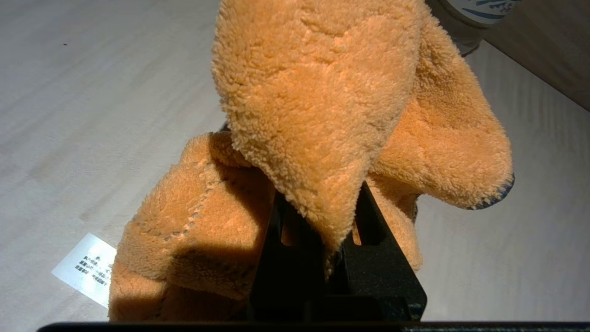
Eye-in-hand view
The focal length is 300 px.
Prompt: In this image, is point (13, 72) over 100 mm away from the camera?
Response: Yes.

Prompt: Tell me the distance between point (13, 72) and point (8, 175).
Response: Best guess: 60 mm.

Prompt: how far away is point (572, 198) from the camera in this shot
Response: 217 mm from the camera.

Prompt: Could you estimate how far point (390, 192) is from the camera?
Response: About 119 mm.

